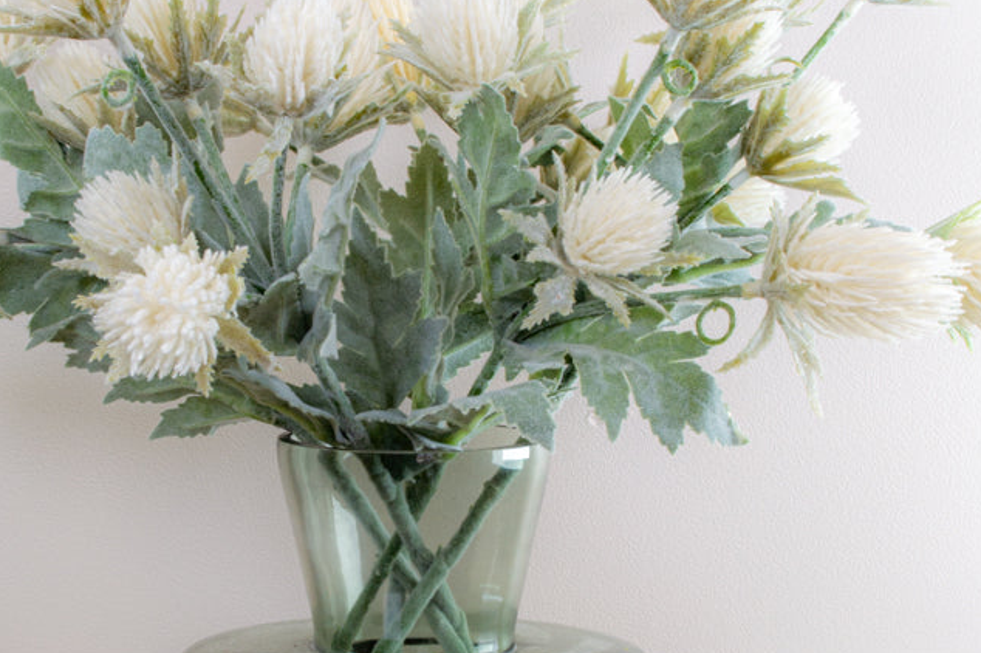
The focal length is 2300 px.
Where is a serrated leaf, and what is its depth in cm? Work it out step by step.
Location: (638, 376)
Edges: (537, 335), (738, 435)
Apparent span = sqrt((738 - 537)^2 + (435 - 335)^2) = 225 px
Actual span: about 7.0 cm
Depth = focal length * actual span / apparent span = 2300 * 7.0 / 225 = 71.6 cm
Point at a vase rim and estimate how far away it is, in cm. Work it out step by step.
Location: (426, 451)
Edges: (282, 444), (546, 447)
Apparent span = sqrt((546 - 282)^2 + (447 - 444)^2) = 264 px
Actual span: about 8.9 cm
Depth = focal length * actual span / apparent span = 2300 * 8.9 / 264 = 77.5 cm
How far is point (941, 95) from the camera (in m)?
0.965
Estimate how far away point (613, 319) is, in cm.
72.7
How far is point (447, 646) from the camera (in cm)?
77.1
